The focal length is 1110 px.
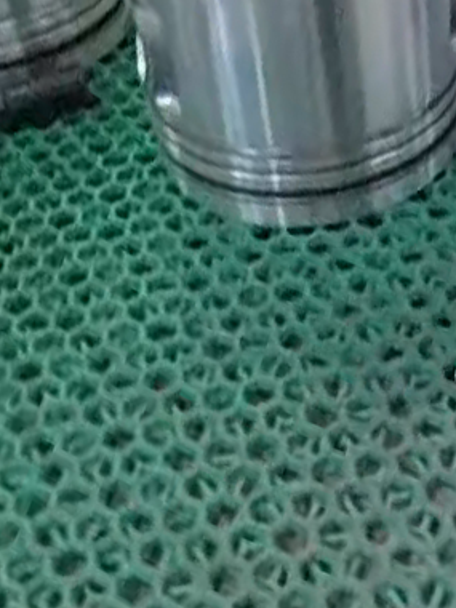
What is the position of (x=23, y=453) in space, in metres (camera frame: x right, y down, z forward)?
(-0.059, 0.044, 0.327)

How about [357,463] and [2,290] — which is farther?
[2,290]

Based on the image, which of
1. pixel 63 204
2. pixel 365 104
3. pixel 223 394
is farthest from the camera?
pixel 63 204

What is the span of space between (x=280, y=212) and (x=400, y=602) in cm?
14.9

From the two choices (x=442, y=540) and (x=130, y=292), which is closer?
(x=442, y=540)

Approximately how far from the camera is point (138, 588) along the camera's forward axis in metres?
0.290

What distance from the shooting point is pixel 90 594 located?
29.1 centimetres

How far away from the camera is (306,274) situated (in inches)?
14.23

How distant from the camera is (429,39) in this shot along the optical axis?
360 millimetres

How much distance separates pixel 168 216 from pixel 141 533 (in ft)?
0.420

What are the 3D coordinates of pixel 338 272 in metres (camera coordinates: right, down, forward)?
(0.036, -0.010, 0.360)

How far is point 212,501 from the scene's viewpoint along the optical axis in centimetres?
30.6

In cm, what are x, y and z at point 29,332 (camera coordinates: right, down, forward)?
(-6.3, 0.9, 36.1)

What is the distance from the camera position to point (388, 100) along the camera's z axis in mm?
370

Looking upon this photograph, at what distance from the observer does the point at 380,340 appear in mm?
339

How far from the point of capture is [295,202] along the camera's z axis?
14.75 inches

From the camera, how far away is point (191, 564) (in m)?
0.294

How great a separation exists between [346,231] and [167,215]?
6.4 cm

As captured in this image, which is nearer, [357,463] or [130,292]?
[357,463]

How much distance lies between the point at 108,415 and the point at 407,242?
0.113m

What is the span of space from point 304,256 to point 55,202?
97mm

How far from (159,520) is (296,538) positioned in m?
0.039

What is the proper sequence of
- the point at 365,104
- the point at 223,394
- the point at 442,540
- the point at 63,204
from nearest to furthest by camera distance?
the point at 442,540, the point at 223,394, the point at 365,104, the point at 63,204
